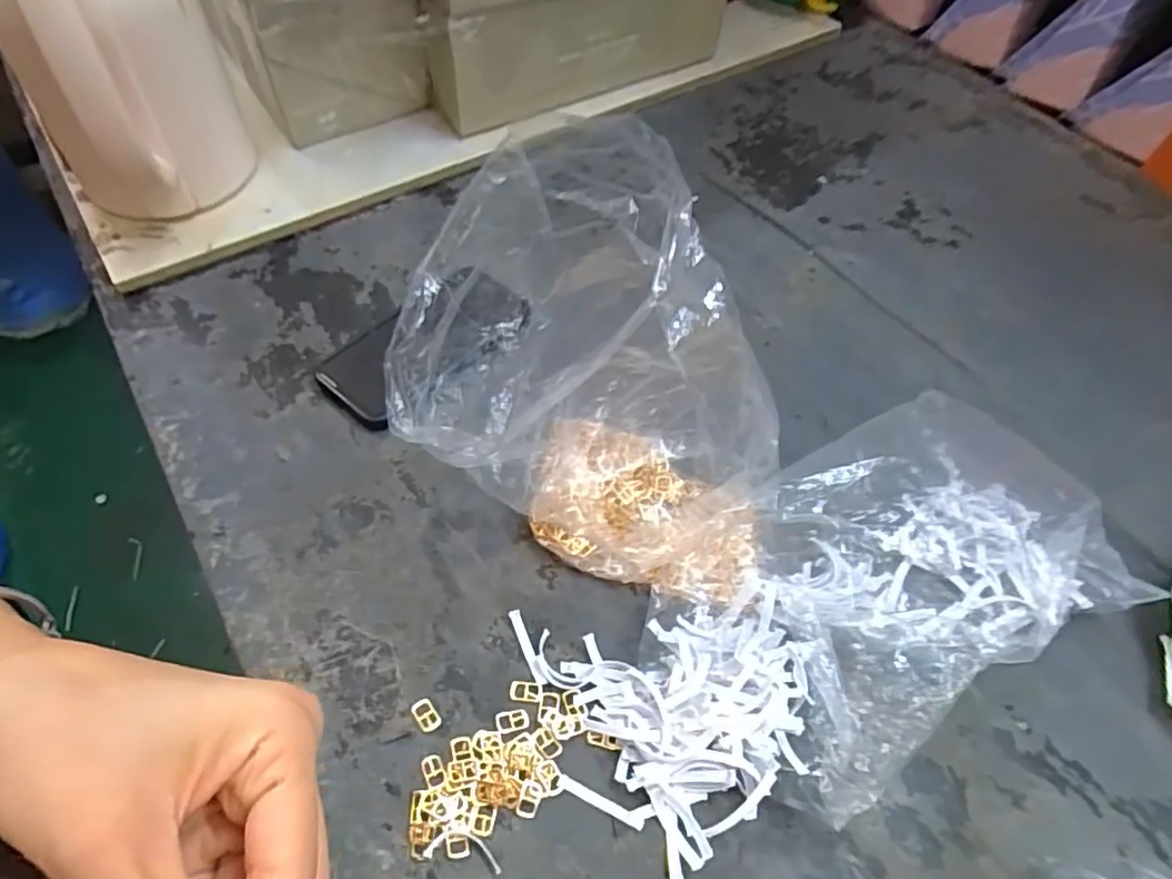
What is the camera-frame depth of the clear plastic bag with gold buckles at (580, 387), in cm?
34.7
